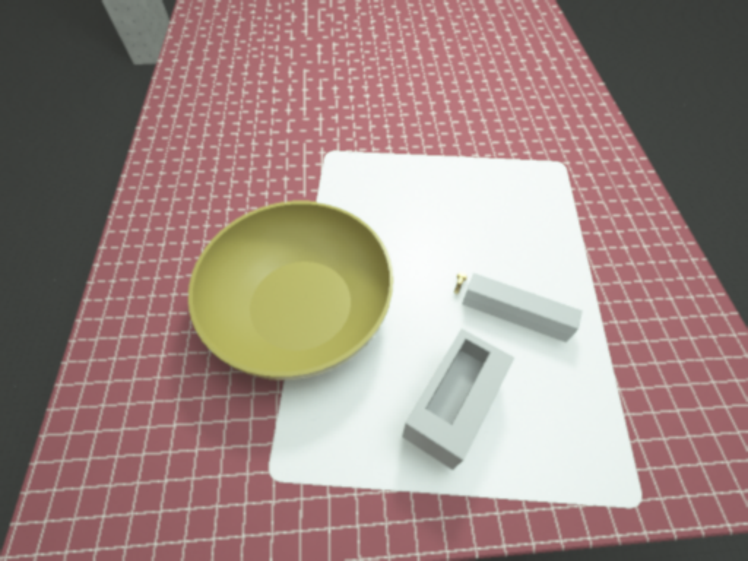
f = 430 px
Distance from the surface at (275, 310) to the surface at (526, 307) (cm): 27.9
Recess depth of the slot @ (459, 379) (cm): 3.1
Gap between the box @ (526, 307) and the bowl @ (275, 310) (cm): 8.3
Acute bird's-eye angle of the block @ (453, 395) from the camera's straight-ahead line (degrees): 33
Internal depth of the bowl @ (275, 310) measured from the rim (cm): 5.7
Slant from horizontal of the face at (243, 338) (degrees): 35
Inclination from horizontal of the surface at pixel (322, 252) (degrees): 33
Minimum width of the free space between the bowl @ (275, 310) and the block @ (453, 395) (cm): 6.8
